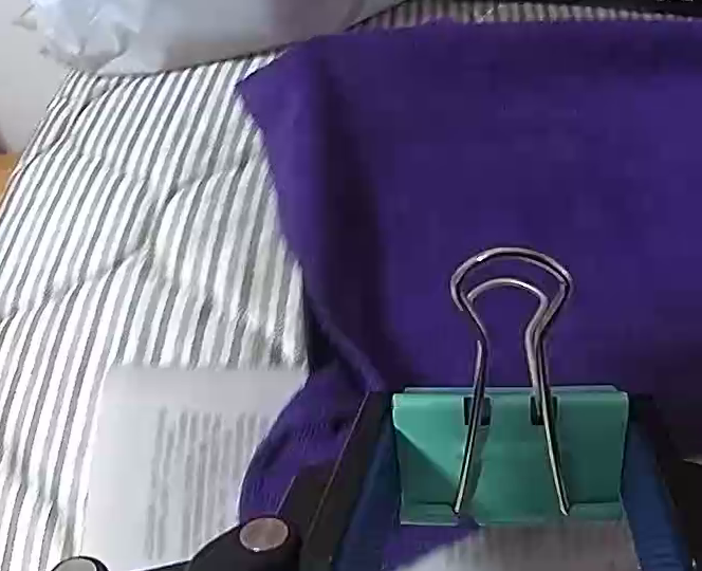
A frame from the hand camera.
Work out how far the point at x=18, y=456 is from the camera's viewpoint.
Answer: 22.1 centimetres.
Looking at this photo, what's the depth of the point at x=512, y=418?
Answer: 10.7 centimetres.
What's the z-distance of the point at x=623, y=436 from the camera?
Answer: 10.2 centimetres.
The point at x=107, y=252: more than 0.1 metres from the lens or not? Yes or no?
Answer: Yes.
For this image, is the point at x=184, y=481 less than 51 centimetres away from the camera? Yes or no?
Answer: Yes.
